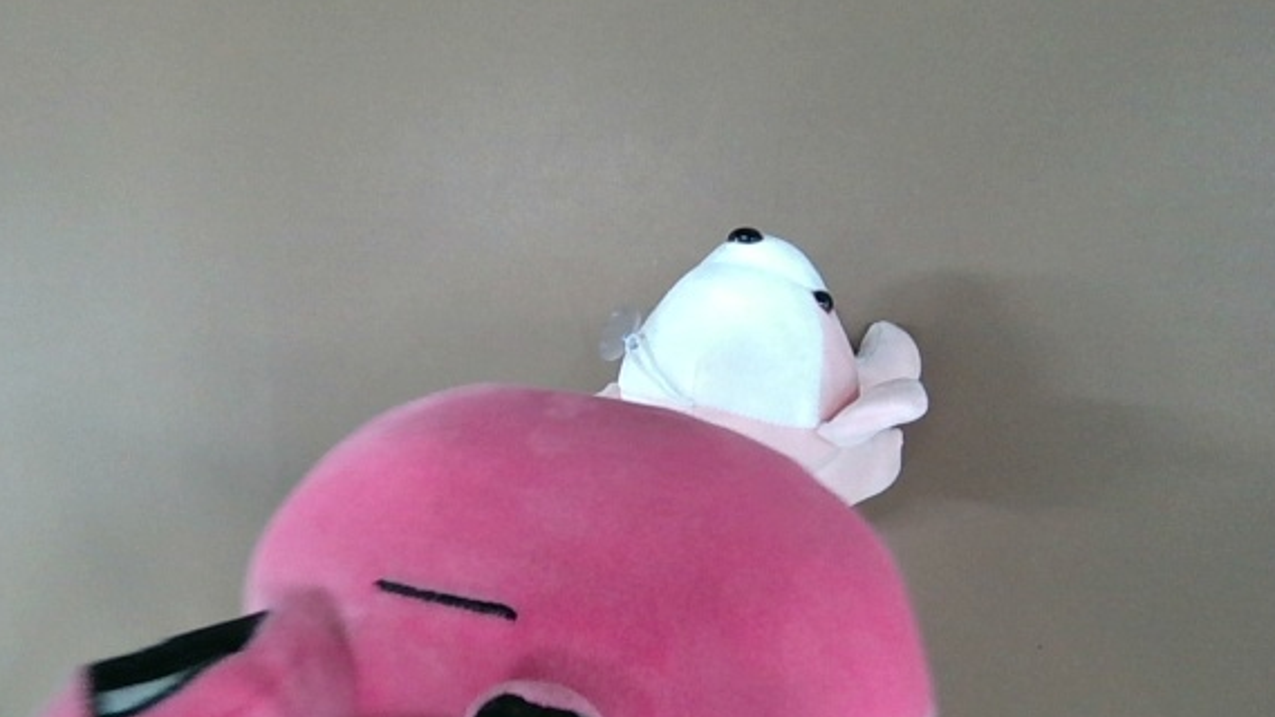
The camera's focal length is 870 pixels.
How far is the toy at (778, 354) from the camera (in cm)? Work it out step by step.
Actual span ≈ 11.5 cm
Edges: (662, 303), (918, 417)
Span in pixels = √((918 - 662)² + (417 - 303)²) = 280 px
Distance = focal length × actual span / span in pixels = 870 × 11.5 / 280 = 35.7 cm
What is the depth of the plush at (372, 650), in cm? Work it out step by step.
Actual span ≈ 18.1 cm
Edges: (80, 672), (911, 612)
Span in pixels = √((911 - 80)² + (672 - 612)²) = 833 px
Distance = focal length × actual span / span in pixels = 870 × 18.1 / 833 = 18.9 cm
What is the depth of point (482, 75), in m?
0.58
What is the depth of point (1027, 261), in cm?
42.9
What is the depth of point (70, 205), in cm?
86.6
